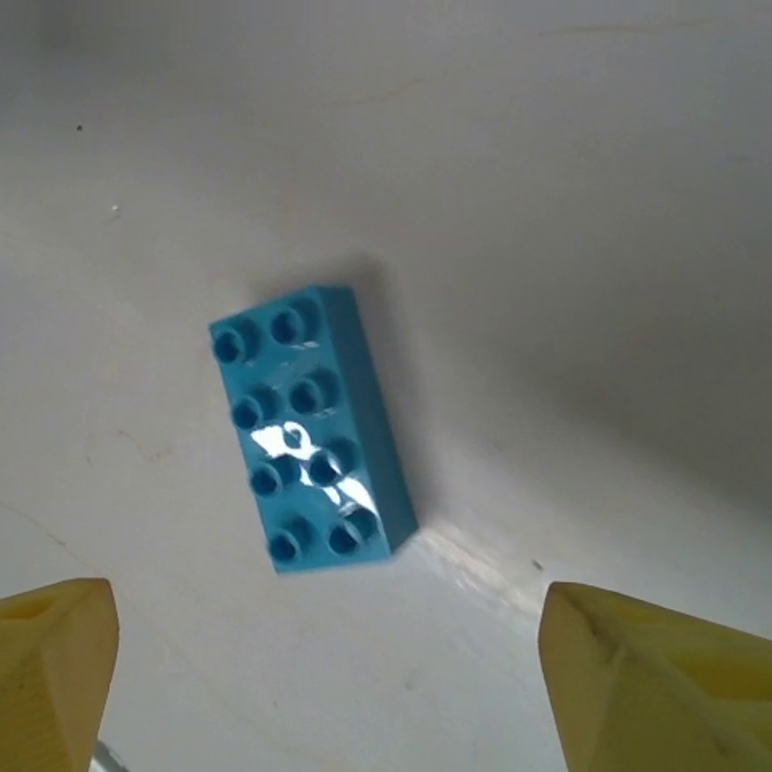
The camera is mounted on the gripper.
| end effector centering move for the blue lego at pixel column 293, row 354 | Left: 0.3 in, then up: 0.5 in |
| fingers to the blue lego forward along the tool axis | 2.5 in |
